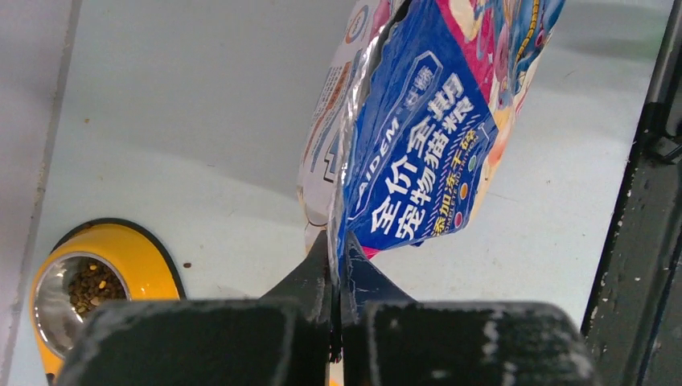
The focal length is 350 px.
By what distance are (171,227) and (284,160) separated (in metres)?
0.176

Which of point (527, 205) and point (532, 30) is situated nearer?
point (532, 30)

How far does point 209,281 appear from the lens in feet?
1.454

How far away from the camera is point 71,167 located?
18.66 inches

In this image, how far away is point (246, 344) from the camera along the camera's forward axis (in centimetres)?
3.1

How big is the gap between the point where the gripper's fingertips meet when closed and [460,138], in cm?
9.8

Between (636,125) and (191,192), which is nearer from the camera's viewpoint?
(636,125)

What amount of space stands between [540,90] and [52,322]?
25.62 inches

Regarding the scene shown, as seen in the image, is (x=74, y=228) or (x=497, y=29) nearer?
(x=497, y=29)

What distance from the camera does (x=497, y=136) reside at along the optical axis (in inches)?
9.50

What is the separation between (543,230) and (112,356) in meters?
0.427

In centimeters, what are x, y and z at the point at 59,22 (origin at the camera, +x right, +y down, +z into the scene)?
(-38.7, -23.4, 46.7)

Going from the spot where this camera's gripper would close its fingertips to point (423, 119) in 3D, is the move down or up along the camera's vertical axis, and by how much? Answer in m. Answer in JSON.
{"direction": "up", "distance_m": 0.052}

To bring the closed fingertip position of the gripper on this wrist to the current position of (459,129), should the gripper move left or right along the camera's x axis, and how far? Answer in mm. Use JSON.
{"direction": "right", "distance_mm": 67}

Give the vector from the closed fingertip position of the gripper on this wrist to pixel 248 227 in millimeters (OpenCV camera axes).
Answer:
(-117, 25, 284)

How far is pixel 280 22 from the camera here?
42.3 cm

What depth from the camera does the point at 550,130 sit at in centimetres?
37.8

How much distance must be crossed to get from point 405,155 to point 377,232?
0.131ft

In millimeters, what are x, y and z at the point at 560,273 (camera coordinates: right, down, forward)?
(240, 87, 379)

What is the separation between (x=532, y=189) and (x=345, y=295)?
36.8cm

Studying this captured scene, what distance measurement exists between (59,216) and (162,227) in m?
0.161

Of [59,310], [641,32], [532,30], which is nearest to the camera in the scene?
[532,30]

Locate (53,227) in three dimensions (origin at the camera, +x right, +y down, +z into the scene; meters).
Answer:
(-0.407, 0.047, 0.480)

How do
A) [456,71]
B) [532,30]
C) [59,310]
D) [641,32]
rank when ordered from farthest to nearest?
[59,310], [641,32], [532,30], [456,71]

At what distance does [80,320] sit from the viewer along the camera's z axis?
17.99 inches

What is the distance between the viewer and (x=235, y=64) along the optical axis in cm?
43.3

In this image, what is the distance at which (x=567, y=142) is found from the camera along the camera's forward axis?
376 millimetres
